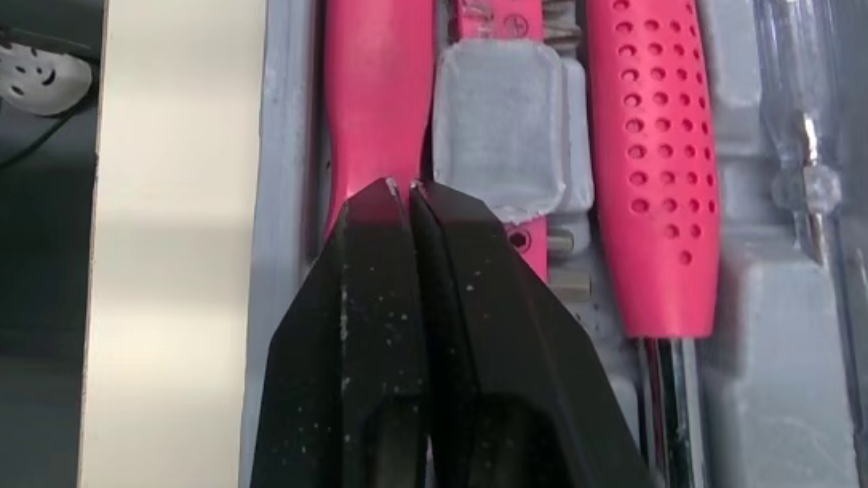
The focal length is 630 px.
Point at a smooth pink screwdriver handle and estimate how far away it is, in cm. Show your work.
Pixel: (652, 136)
Endpoints: (590, 77), (703, 68)
Apparent span = √((703 − 590)² + (77 − 68)²) = 113 px
Actual span ≈ 2.0 cm
Depth = focal length × actual span ÷ apparent span = 630 × 2.0 ÷ 113 = 11.2 cm
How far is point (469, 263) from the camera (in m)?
0.07
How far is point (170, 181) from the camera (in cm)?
13.2
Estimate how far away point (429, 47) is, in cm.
11.8
